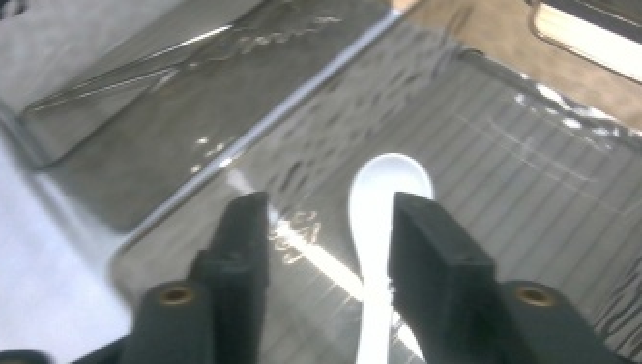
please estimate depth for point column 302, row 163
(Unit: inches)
About 8.8 in.
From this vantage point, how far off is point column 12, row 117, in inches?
About 11.5 in.
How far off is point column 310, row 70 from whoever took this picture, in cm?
About 29.0 cm.
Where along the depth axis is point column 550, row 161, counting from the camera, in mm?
About 250 mm.
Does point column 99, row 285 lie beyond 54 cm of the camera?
No.
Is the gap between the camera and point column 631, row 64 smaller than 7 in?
No.
